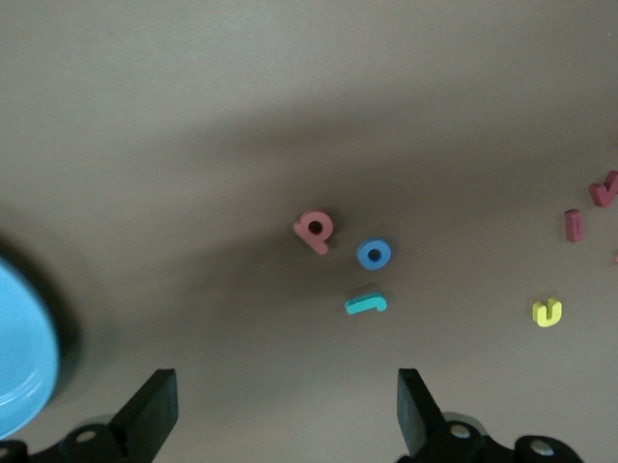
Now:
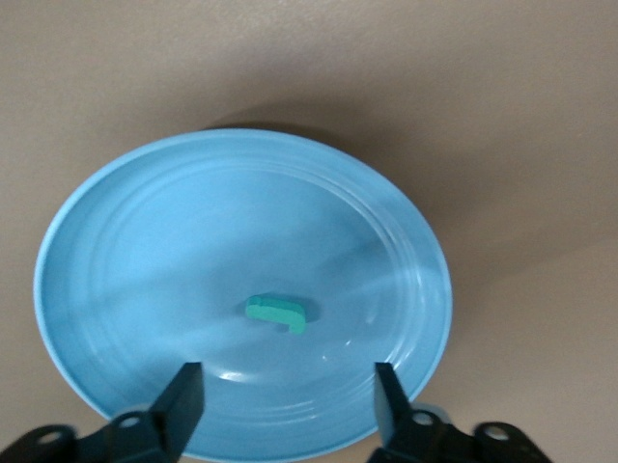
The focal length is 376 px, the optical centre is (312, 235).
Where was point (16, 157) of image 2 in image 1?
out of view
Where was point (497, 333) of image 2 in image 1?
[134, 359]
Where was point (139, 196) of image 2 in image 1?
out of view
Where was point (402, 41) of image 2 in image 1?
[11, 164]
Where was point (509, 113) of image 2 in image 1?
[99, 213]
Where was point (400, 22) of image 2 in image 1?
[7, 152]
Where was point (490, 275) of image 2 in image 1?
[116, 317]
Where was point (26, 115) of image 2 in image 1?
out of view
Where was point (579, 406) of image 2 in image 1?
[217, 419]
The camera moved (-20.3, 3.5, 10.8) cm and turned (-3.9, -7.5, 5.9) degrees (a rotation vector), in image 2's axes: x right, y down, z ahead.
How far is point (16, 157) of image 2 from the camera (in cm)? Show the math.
Same point in image 1: out of view, so can't triangulate
Depth ≈ 16.4 cm
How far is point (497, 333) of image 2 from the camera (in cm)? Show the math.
Same point in image 1: (134, 359)
Lens distortion: small
With the camera's turn undone = (134, 359) rotated by (3.9, 7.5, -5.9) degrees = (205, 340)
Parallax in x = 205 − 497 = -292 px
Pixels from centre = 205 − 312 = -107 px
Depth = (focal length × move right − pixels from centre × move ahead) / parallax = (376 × (-20.3) − (-107) × 10.8) / (-292) = (-7632.8 − (-1155.6)) / (-292) = -6477.2 / (-292) = 22.2 cm
